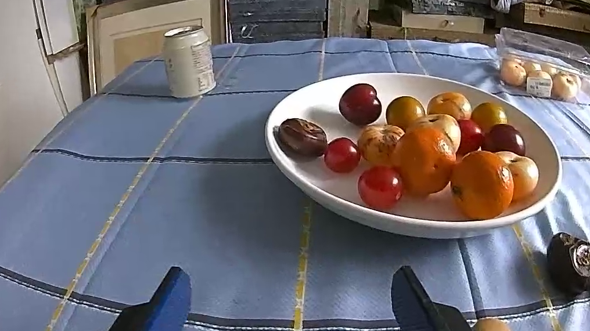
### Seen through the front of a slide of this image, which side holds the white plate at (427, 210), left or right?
right

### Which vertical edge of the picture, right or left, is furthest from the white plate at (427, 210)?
left

